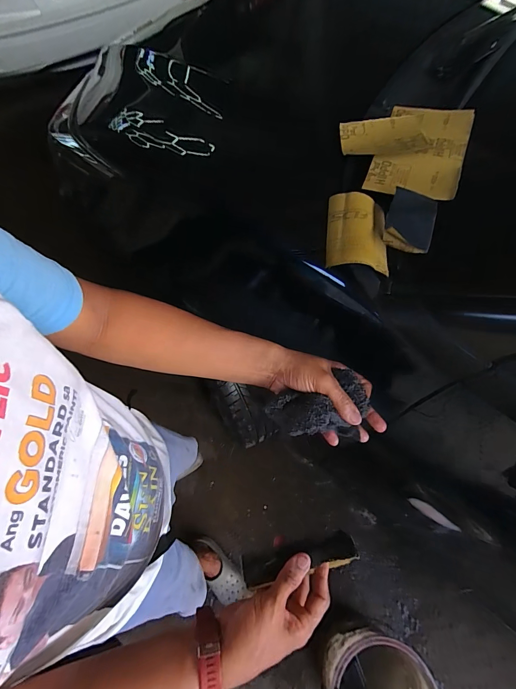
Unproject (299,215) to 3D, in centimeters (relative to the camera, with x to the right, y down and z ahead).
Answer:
(13.2, -40.8, 103.6)

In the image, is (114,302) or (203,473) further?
(203,473)

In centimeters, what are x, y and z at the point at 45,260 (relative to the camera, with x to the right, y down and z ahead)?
(-21.7, -8.5, 33.3)

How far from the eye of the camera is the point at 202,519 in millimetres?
1344

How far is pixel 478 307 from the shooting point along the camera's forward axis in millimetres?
427

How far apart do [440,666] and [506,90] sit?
184.4 centimetres

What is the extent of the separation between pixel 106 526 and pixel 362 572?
1.322 m

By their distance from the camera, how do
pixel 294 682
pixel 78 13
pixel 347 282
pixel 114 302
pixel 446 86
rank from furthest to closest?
pixel 78 13 > pixel 294 682 > pixel 446 86 > pixel 347 282 > pixel 114 302

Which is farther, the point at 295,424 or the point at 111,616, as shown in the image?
the point at 111,616

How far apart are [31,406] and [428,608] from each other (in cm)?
162.2

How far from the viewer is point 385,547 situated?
51.19 inches

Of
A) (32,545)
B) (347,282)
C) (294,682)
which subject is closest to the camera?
(32,545)

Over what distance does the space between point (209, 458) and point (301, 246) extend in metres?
0.967

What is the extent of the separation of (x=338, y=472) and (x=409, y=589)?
78.5 cm

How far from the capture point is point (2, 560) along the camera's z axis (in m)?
0.223

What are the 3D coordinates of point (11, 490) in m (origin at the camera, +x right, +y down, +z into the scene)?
(-0.175, 0.104, 0.232)

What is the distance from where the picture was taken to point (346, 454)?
28.83 inches

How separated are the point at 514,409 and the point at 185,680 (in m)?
0.486

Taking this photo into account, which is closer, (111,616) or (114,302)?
(114,302)

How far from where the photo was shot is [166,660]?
0.333 meters

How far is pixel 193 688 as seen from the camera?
0.317 metres

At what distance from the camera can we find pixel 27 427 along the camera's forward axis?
0.805 ft

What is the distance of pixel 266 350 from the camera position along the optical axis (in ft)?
1.427
